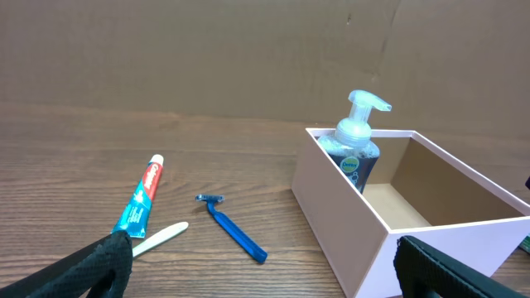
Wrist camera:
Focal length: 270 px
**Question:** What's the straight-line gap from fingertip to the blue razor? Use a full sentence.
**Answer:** The distance separating the blue razor from the fingertips is 26.8 cm.

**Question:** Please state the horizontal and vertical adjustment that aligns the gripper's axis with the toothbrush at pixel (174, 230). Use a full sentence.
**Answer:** Move the gripper 10.3 cm to the left and 14.1 cm down.

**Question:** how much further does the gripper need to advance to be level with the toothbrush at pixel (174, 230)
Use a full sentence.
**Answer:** The axial distance from the jaws to the toothbrush at pixel (174, 230) is 15.9 cm.

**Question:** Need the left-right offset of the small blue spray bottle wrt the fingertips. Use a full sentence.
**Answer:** Relative to the jaws, the side-to-side position of the small blue spray bottle is 10.0 cm to the right.

